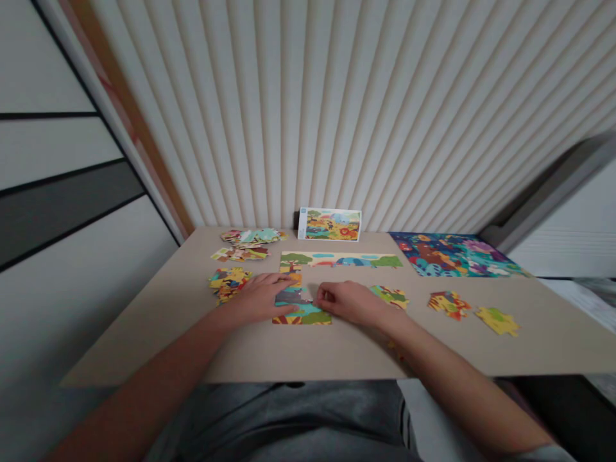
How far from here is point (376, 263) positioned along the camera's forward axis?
1.604 feet

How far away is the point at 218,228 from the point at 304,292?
367 mm

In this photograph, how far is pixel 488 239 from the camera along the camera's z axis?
0.62 m

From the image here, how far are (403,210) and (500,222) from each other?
0.974 ft

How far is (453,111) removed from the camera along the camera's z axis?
94.8 cm

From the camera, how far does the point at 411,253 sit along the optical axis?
1.777ft

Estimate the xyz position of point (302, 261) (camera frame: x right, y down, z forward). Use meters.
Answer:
(-0.014, 0.099, 0.486)

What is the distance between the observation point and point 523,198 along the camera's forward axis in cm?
53.4

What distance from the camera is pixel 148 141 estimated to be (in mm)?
423

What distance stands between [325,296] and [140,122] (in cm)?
58.3

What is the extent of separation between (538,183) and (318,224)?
576mm

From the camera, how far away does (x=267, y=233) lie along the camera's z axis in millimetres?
534

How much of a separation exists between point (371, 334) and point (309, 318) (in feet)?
0.36

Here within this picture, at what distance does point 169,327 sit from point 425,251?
60.6 cm

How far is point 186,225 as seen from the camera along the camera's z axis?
1.970ft

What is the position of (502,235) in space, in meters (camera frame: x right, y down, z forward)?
(0.572, 0.019, 0.585)

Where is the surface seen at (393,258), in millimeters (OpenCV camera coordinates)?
(220, 95, 512)

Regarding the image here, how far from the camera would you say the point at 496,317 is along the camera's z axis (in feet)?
1.25
